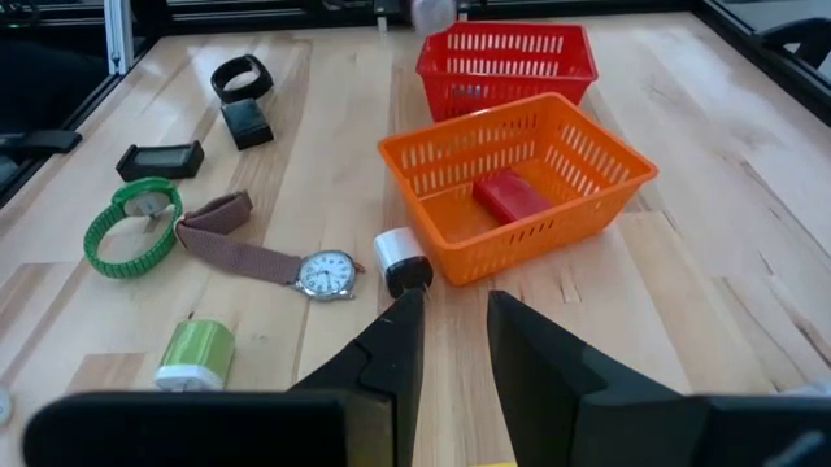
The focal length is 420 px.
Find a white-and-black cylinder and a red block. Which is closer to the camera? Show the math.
White-and-black cylinder: pixel (400, 261), depth ≈ 26.0 cm
Red block: pixel (513, 199), depth ≈ 30.9 cm
Compare the depths: 26.0 < 30.9
Closer to the camera: white-and-black cylinder
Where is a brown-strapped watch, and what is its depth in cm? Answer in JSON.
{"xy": [279, 261], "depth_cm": 29.7}
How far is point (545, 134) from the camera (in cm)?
34.6
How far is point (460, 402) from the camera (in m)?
0.23
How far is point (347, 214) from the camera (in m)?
0.33
